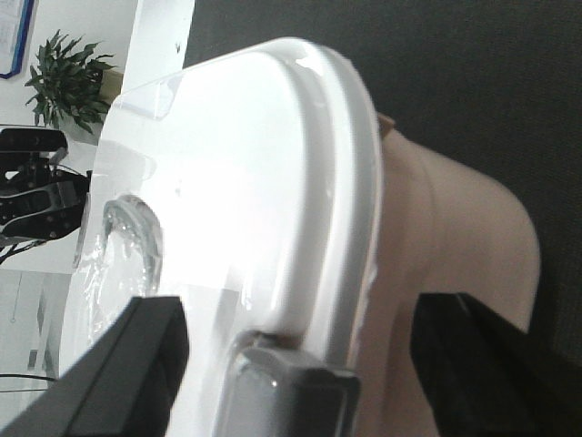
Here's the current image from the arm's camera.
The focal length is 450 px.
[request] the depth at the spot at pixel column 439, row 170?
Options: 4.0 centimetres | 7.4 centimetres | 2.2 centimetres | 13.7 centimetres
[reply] 13.7 centimetres
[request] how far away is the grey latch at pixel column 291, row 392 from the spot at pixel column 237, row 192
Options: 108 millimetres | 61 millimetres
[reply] 61 millimetres
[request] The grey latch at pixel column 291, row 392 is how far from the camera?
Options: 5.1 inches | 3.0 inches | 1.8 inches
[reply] 3.0 inches
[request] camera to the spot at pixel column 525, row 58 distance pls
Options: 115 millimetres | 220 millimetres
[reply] 220 millimetres
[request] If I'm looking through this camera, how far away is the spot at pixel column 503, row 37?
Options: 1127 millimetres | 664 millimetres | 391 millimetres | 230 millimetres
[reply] 230 millimetres
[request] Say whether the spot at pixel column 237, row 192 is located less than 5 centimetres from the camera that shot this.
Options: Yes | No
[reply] No
